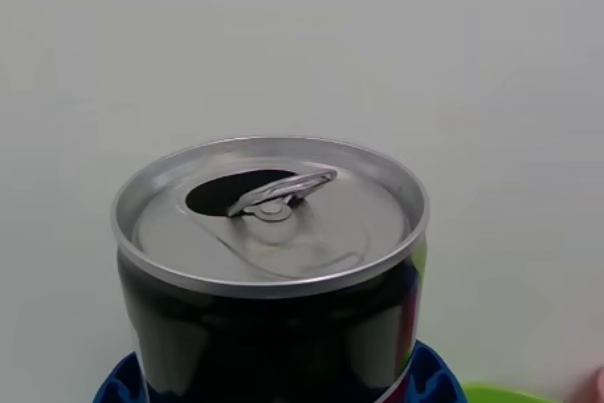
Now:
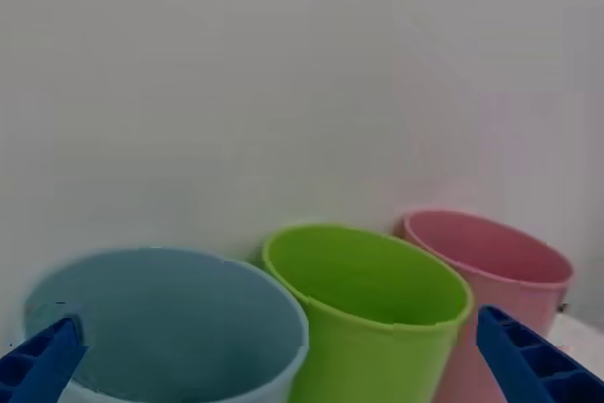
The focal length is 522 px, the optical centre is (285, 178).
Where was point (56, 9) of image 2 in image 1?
[131, 131]
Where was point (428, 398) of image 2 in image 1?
out of view
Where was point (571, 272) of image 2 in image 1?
out of view
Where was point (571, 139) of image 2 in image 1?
out of view
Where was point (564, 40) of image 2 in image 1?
out of view
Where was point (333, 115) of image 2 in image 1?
[490, 244]
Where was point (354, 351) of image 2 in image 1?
out of view
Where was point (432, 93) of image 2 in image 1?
out of view
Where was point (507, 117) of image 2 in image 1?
out of view
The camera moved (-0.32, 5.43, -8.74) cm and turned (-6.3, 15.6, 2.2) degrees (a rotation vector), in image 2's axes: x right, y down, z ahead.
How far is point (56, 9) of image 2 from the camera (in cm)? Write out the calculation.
Same point in image 1: (131, 131)
Lens distortion: small
Without the rotation = (131, 131) rotated by (6.3, -15.6, -2.2) degrees = (-49, 72)
Parallax in x = -49 - 56 = -105 px
Pixels from centre = -49 - 285 = -334 px
Depth = (focal length * move right - pixels from centre * move ahead) / parallax = (522 * (-0.32) - (-334) * (-8.74)) / (-105) = (-167.04 - 2919.16) / (-105) = -3086.2 / (-105) = 29.4 cm
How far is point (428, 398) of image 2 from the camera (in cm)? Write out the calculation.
Same point in image 1: out of view, so can't triangulate
Depth by eye ≈ 39.1 cm
